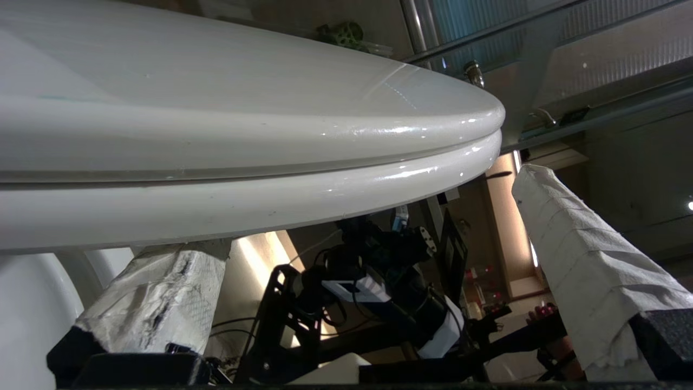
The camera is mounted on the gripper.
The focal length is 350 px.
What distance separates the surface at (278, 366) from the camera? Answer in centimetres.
About 62.2 cm from the camera.
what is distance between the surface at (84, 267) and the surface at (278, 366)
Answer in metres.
It comes to 0.368 m.
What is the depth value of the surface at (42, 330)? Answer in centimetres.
33.0 cm or so.
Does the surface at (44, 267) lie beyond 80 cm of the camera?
nope
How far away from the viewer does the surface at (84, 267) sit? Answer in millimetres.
Maybe 377 mm.
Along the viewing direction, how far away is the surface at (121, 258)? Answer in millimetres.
Maybe 397 mm.
